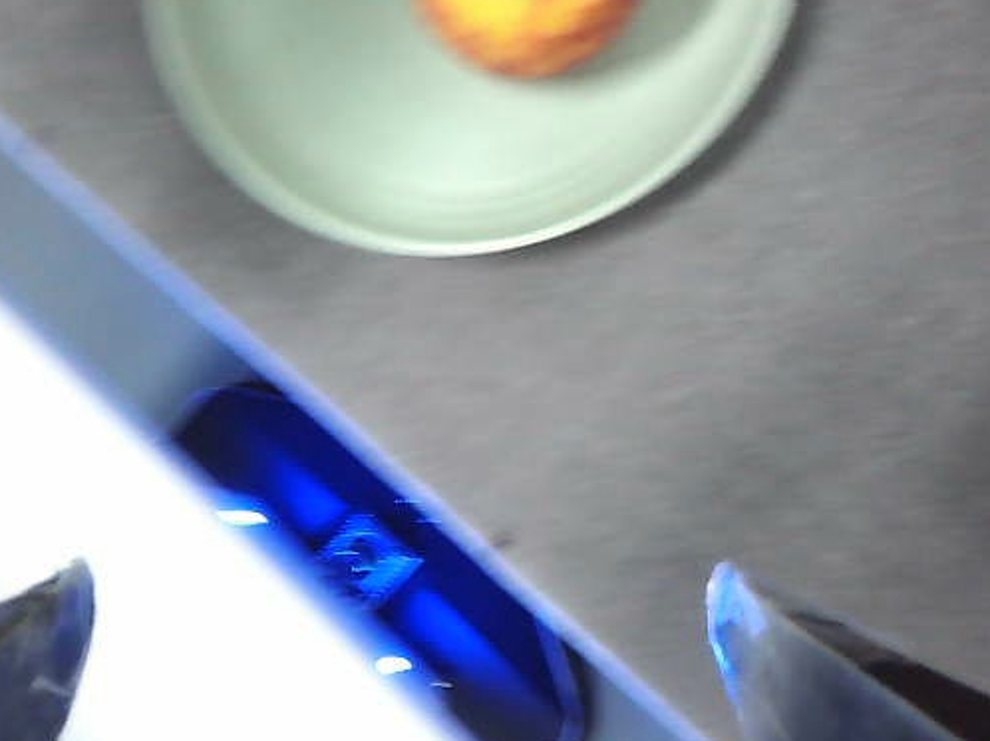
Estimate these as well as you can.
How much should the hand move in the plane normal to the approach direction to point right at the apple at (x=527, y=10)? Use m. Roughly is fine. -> right by 0.03 m and up by 0.09 m
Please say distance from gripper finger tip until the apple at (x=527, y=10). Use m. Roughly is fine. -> ~0.17 m
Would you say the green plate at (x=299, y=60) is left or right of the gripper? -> left
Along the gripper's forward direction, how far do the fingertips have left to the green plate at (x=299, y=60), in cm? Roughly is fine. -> ~22 cm
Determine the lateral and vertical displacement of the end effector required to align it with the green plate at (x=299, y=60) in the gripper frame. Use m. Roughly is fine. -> left by 0.04 m and up by 0.07 m
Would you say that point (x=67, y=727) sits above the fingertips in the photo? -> no
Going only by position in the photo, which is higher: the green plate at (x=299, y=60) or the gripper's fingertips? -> the green plate at (x=299, y=60)
